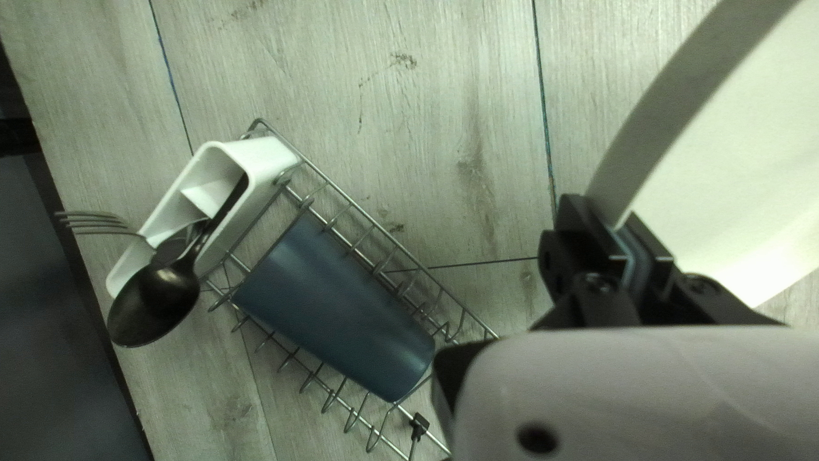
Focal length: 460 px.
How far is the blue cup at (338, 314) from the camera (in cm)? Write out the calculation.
Physical size ≈ 15.1 cm
Edge pixels: (267, 254), (417, 382)
Size in pixels = √((417 - 267)² + (382 - 254)²) = 197 px
Distance = focal length × physical size / size in pixels = 460 × 15.1 / 197 = 35.3 cm
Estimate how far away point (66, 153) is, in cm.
43.4
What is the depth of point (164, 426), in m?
0.508
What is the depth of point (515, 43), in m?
0.342
